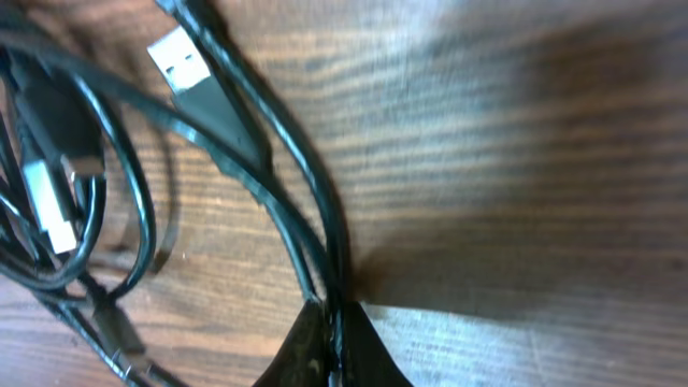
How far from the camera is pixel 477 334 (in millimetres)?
93

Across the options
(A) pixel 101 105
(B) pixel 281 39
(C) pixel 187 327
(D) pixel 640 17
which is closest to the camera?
(D) pixel 640 17

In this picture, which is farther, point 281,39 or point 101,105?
point 101,105

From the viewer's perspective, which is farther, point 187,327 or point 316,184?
point 187,327

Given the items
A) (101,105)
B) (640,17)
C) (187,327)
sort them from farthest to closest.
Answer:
(187,327), (101,105), (640,17)

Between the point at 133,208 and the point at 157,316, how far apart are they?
0.053m

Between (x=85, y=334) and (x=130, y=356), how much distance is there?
0.027 meters

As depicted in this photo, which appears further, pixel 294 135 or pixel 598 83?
pixel 294 135

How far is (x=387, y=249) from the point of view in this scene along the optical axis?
9.5cm

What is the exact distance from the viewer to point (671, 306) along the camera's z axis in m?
0.073

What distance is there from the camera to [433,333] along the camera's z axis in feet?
0.324

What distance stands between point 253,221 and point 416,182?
0.055m

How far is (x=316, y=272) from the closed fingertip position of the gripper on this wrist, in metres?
0.016

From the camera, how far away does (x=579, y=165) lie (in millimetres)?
71

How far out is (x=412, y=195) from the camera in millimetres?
87

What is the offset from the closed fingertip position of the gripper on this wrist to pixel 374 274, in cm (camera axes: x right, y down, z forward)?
(1.0, -1.1, 0.5)

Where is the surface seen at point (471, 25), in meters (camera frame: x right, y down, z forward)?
(0.026, -0.034, 0.070)

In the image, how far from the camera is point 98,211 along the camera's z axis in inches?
4.54

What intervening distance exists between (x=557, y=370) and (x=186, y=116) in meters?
0.121

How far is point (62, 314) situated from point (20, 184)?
7.5 centimetres

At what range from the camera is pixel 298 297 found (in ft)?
0.377

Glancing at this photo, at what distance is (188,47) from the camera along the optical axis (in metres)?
0.094

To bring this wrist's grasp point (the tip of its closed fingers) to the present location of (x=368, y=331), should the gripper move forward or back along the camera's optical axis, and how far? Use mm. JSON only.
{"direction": "back", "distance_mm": 21}

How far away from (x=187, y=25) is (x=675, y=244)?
0.404 feet

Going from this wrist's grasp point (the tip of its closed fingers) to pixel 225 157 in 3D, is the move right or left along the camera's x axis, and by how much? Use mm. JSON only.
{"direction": "left", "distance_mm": 33}

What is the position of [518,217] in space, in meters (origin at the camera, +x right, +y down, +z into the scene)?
(0.040, 0.006, 0.079)

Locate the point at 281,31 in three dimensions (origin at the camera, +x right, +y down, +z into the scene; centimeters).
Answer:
(-1.5, -4.0, 8.6)
